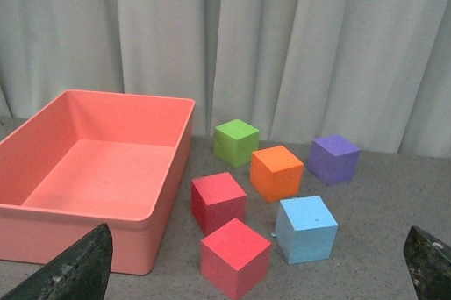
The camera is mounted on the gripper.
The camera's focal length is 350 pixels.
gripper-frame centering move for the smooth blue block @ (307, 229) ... 9.3cm right and 20.5cm down
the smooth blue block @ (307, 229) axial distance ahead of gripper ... 25.6cm
